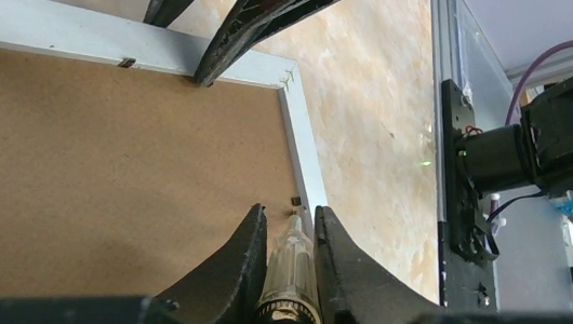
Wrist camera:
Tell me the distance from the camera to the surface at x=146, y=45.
177 mm
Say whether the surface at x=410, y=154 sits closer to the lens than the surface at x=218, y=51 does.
No
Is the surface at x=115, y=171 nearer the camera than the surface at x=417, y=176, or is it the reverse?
The surface at x=115, y=171
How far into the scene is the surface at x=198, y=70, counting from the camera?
189 mm
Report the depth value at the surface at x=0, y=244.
128 mm
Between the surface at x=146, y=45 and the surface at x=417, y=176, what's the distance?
290 mm
